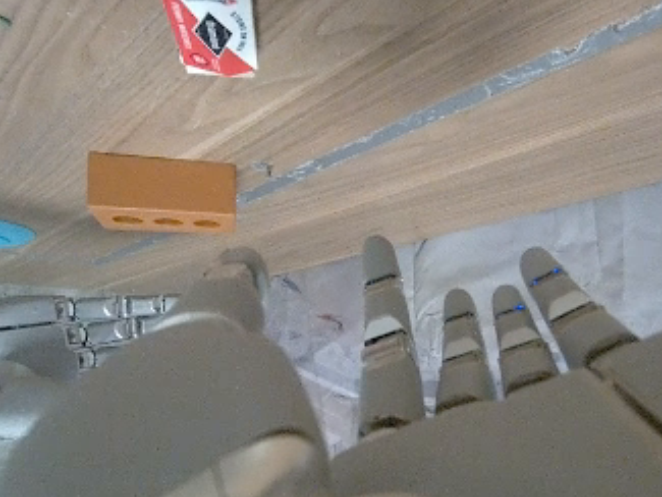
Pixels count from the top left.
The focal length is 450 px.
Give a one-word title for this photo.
Reaching
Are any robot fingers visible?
Yes, several are.
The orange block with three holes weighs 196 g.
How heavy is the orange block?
196 g
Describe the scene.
A robotic hand with grey, jointed fingers reaches toward a wood-grain surface with a grey strip running across it. An orange block with three holes in its side sits on the surface, near a red and white packet with a black diamond. Part of a blue object shows at the left edge, and more silvery mechanical fingers are at the lower left.
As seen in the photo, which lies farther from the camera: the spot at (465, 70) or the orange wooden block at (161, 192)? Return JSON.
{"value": "orange wooden block at (161, 192)"}
